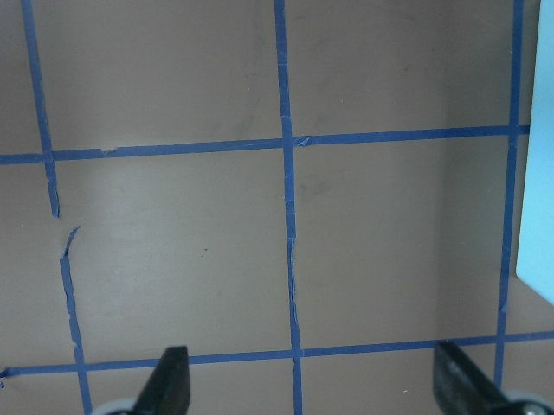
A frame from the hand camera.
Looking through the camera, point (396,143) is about 41.9 centimeters away.
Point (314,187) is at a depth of 42.5 centimeters.
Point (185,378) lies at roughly 14.2 centimeters from the camera.
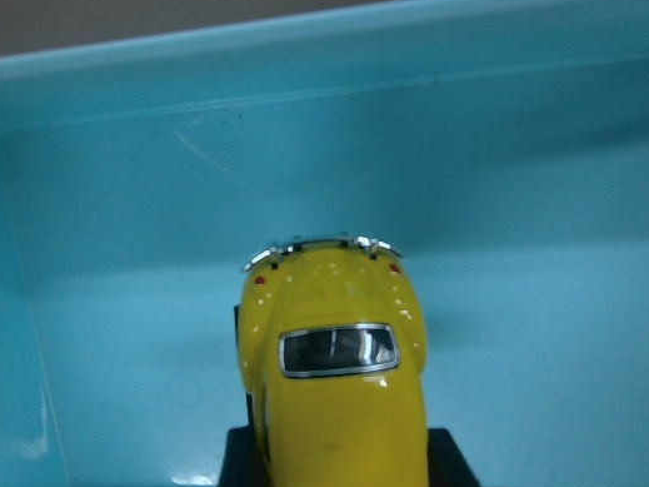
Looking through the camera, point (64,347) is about 23.5 centimeters away.
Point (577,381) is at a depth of 20.6 centimeters.
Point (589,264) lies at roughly 19.6 centimeters from the camera.
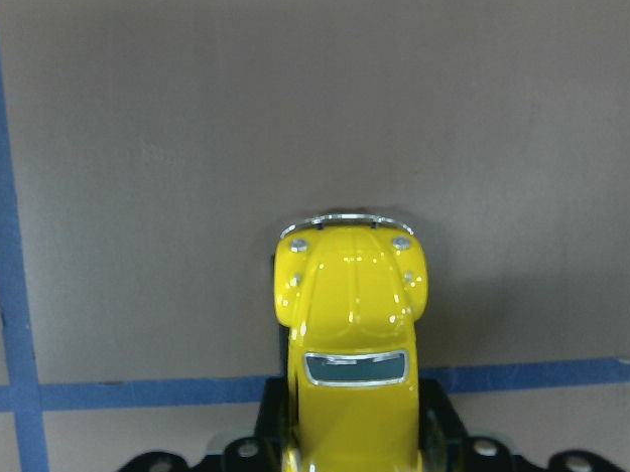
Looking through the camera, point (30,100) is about 15.5 centimeters away.
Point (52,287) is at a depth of 16.4 centimeters.
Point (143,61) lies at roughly 15.5 centimeters from the camera.
